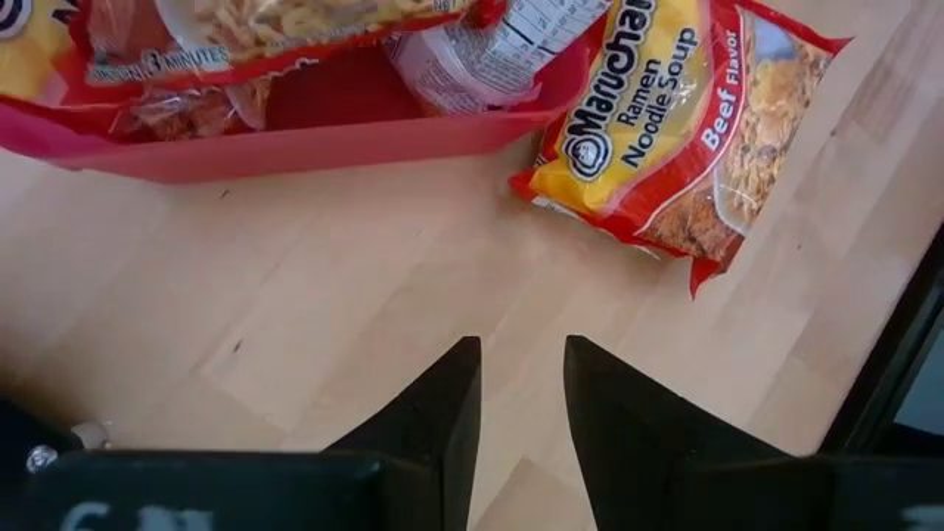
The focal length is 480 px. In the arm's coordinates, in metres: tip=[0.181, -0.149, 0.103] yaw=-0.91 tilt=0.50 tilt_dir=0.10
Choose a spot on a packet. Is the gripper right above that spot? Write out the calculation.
Packet: at (469, 67)
Going straight down, the gripper lands at: (432, 329)
Error right in the picture ≈ 0.001 m
Error up in the picture ≈ 0.093 m
Picture right, in the arm's axes = (cos(yaw), sin(yaw)) = (cos(-0.91), sin(-0.91)) = (0.614, -0.790)
Picture up, in the arm's axes = (-sin(yaw), cos(yaw)) = (0.790, 0.614)
Move = error right · picture right + error up · picture up = 0.001 · (0.614, -0.790) + 0.093 · (0.790, 0.614) = (0.074, 0.056) m
Goal = tip + move = (0.181, -0.149) + (0.074, 0.056) = (0.255, -0.093) m
Distance to move = √(0.074² + 0.056²) = 0.093 m
Lined up (within 0.02 m)? 0.093 ≥ 0.02, so no
